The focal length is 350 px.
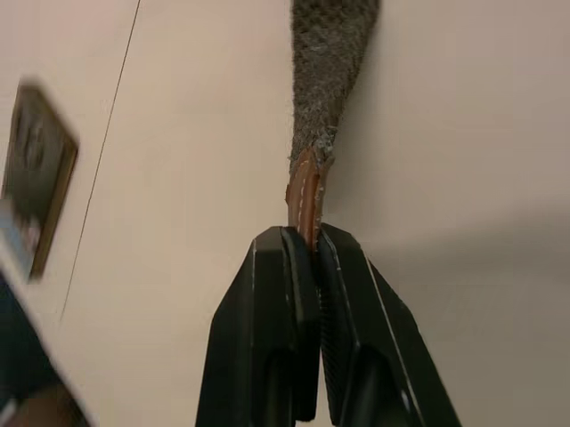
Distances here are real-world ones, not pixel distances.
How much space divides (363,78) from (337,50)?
0.014m

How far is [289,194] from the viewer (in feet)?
0.309

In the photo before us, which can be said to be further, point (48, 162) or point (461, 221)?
point (48, 162)

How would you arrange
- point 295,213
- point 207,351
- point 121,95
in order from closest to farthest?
1. point 207,351
2. point 295,213
3. point 121,95

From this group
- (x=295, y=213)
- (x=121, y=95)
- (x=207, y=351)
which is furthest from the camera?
(x=121, y=95)

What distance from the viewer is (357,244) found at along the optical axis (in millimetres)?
77

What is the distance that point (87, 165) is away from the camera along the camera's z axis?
0.234 m

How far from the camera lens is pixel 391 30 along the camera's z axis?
0.103m

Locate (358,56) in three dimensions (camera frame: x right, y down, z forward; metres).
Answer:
(0.022, -0.046, 0.103)

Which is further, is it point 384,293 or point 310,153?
point 310,153

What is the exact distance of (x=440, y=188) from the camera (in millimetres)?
100

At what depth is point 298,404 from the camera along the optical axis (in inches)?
2.48

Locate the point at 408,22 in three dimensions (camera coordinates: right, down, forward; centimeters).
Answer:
(3.6, -5.5, 10.1)

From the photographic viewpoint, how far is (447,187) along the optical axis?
99mm

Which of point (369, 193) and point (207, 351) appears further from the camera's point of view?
point (369, 193)

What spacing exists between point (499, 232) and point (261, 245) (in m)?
0.065

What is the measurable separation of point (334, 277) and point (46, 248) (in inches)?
12.20

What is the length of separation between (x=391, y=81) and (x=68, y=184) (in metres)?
0.239

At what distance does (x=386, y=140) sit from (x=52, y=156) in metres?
0.239

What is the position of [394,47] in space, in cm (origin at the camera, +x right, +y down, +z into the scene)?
(3.2, -4.9, 10.3)

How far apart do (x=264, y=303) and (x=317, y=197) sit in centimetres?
3.5

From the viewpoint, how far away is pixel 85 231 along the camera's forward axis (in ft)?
0.855

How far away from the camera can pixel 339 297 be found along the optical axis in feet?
0.213
